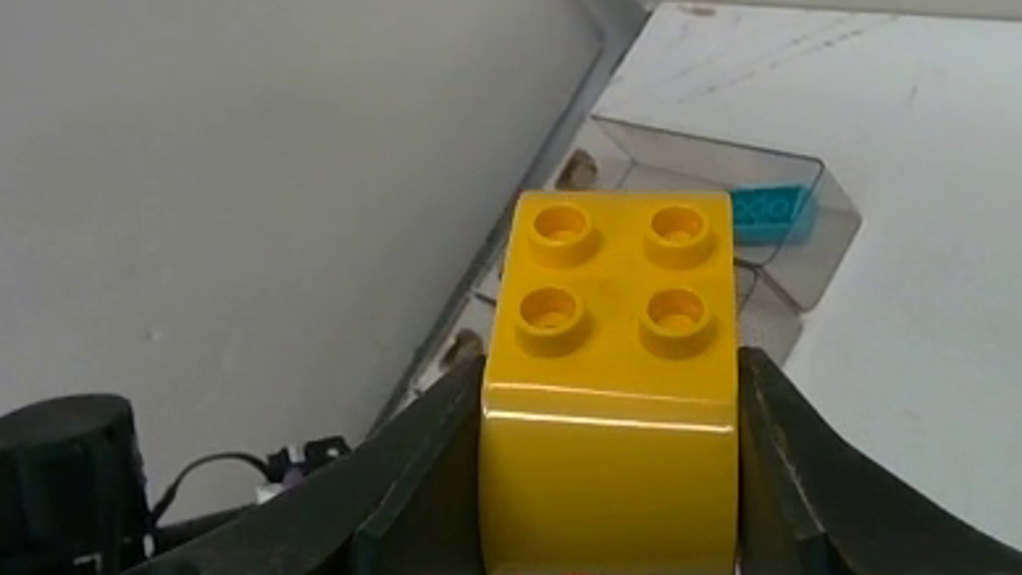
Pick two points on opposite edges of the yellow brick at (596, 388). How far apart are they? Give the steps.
Actual size ~ 3.1 cm
Edges: (482, 388), (736, 388)
Size in pixels = 736 - 482 = 254 px
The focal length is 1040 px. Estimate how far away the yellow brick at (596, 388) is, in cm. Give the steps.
Distance from the camera = focal length * actual size / size in pixels = 1040 * 3.1 / 254 = 12.7 cm
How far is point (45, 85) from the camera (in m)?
0.68
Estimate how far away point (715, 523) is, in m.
0.13
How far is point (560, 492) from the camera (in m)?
0.13
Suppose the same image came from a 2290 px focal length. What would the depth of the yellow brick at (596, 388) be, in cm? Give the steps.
Distance from the camera = focal length * actual size / size in pixels = 2290 * 3.1 / 254 = 27.9 cm
